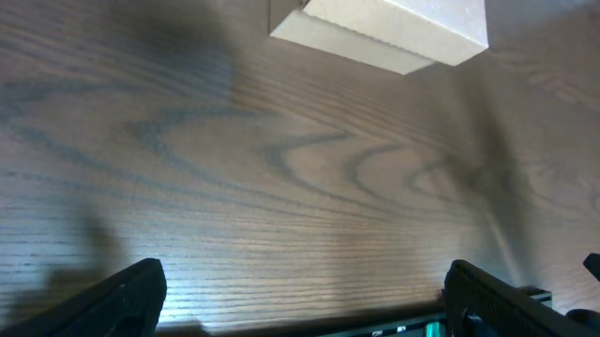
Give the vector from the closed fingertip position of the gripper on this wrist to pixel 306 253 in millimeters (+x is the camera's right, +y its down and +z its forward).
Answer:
(5, 51, 210)

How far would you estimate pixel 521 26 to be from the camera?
0.561 meters

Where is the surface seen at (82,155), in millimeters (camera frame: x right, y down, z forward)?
(-157, -10, 216)

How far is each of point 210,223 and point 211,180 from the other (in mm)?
37

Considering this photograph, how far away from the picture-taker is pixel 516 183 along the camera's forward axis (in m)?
0.521

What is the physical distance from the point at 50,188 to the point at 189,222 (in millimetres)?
97

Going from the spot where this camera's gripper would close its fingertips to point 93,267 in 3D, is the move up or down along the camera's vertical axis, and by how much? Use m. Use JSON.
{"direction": "down", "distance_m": 0.037}

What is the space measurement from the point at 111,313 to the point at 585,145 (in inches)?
36.49

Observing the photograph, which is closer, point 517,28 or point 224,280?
point 224,280

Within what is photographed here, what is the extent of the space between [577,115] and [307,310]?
0.754 metres

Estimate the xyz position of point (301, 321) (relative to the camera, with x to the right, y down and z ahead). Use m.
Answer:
(-0.001, 0.150, 0.298)

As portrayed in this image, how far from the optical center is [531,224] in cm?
54.0

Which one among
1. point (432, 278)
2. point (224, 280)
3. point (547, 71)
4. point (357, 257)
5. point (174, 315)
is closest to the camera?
point (174, 315)

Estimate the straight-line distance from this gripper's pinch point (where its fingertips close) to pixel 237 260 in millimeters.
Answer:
189

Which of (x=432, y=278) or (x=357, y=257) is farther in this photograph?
(x=432, y=278)

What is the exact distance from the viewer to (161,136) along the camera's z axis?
0.243 meters

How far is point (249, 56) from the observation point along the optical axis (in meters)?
0.284

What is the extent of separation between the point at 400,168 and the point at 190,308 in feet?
0.905

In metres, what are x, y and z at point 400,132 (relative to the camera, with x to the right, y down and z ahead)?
(0.123, -0.046, 0.382)

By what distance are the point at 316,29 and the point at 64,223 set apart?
0.841ft

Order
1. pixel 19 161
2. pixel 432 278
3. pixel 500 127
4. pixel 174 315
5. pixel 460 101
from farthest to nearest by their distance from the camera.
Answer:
1. pixel 500 127
2. pixel 460 101
3. pixel 432 278
4. pixel 174 315
5. pixel 19 161

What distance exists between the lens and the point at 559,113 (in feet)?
2.041

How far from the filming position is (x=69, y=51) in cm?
21.5

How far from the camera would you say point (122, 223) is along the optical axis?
226mm

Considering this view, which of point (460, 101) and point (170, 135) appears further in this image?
point (460, 101)

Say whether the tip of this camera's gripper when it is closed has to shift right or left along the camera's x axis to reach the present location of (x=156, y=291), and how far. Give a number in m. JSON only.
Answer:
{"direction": "left", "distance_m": 0.045}

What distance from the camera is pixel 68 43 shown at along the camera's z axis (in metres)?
0.215
